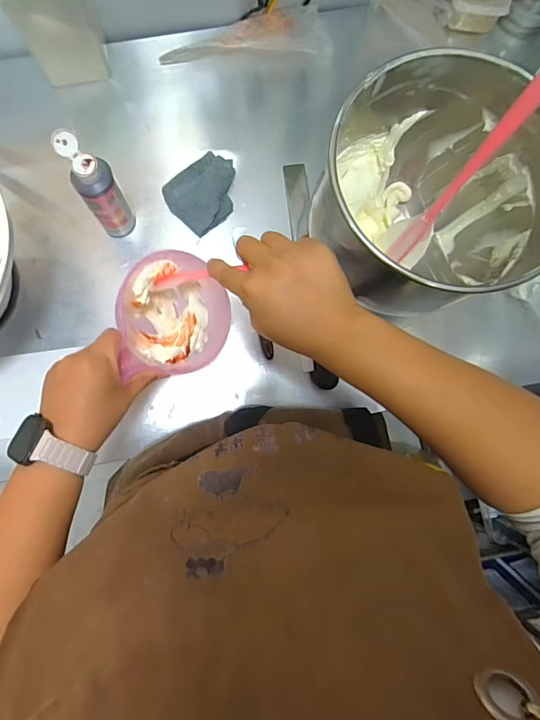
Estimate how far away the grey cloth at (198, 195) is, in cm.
56.8
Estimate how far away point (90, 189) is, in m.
0.48
